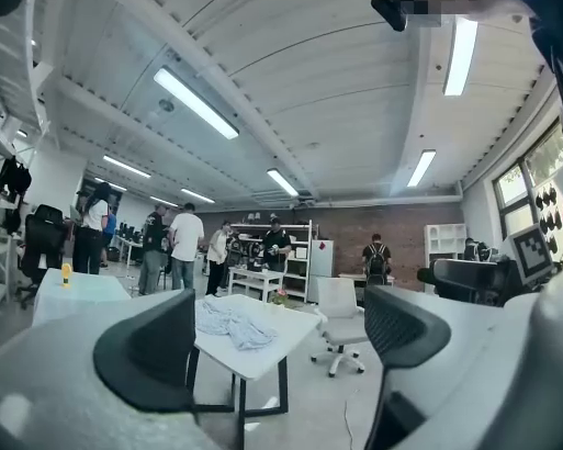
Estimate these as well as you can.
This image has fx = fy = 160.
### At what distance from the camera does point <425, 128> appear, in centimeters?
I'd estimate 166.8 cm.

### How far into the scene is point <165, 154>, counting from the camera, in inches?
About 118.4 in from the camera.

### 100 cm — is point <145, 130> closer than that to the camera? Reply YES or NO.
NO

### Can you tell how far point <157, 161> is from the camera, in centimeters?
Looks like 333.3 cm.

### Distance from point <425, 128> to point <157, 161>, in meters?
About 5.401 m apart.

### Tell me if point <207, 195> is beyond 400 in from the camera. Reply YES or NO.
NO

